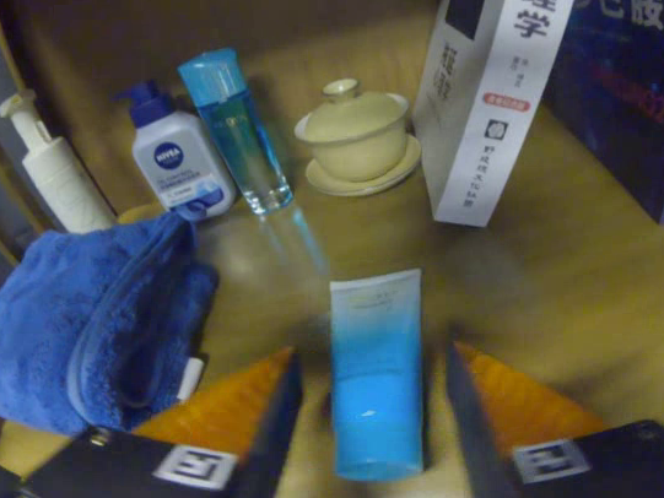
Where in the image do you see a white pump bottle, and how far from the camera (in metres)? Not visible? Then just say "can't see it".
column 53, row 167, 0.252 m
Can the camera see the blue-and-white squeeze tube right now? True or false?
True
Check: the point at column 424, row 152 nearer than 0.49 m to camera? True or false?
True
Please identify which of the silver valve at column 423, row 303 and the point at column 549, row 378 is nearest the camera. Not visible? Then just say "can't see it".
can't see it
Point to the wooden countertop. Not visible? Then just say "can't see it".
column 588, row 285
